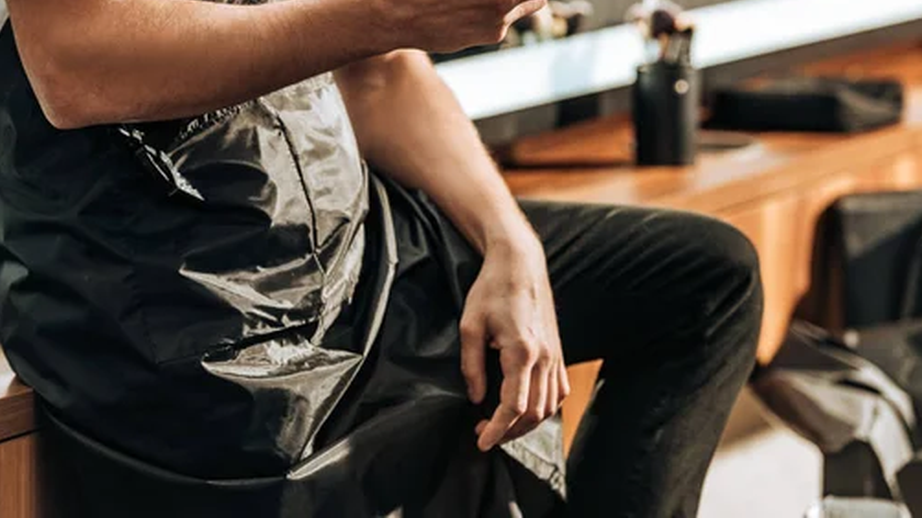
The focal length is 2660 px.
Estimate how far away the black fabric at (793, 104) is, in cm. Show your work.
Endpoints: (710, 104), (904, 104)
Physical size ≈ 25.8 cm
Size in the image = 904 − 710 = 194 px
Distance from the camera = focal length × physical size / size in the image = 2660 × 25.8 / 194 = 353.8 cm
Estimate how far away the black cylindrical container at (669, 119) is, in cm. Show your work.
Endpoints: (665, 60), (665, 165)
Physical size ≈ 12.8 cm
Size in the image = 165 − 60 = 105 px
Distance from the camera = focal length × physical size / size in the image = 2660 × 12.8 / 105 = 324.3 cm
